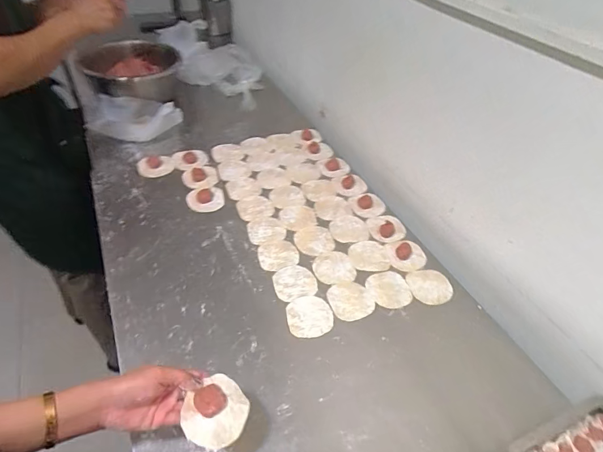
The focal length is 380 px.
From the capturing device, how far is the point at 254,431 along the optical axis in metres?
0.521

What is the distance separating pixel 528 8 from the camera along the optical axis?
0.617 metres

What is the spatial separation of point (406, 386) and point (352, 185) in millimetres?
485

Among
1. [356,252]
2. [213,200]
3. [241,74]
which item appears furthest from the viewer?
[241,74]

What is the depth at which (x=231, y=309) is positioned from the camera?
0.662 metres

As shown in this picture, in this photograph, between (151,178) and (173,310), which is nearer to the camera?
(173,310)

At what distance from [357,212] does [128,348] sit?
0.528m

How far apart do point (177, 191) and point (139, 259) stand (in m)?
0.201

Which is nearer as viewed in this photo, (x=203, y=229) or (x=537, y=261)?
(x=537, y=261)

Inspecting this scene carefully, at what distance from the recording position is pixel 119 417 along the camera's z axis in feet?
1.400

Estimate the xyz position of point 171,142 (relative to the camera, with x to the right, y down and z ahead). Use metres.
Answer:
(-0.347, -0.223, 1.014)

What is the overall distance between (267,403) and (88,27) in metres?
1.040

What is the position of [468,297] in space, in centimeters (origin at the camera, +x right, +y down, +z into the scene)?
(31.3, 13.4, 71.2)

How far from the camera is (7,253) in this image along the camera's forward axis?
1.395 meters

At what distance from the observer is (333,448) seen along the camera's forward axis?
515mm

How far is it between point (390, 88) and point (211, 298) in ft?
2.001

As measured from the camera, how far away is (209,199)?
0.862 metres

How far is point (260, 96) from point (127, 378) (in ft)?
3.533

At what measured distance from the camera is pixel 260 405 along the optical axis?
1.790ft

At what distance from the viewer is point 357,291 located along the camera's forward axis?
27.70 inches

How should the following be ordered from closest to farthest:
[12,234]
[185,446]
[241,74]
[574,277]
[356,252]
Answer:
[185,446] < [574,277] < [356,252] < [12,234] < [241,74]

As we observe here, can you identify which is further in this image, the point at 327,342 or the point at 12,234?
the point at 12,234

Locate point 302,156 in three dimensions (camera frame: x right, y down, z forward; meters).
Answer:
(0.002, -0.185, 1.013)
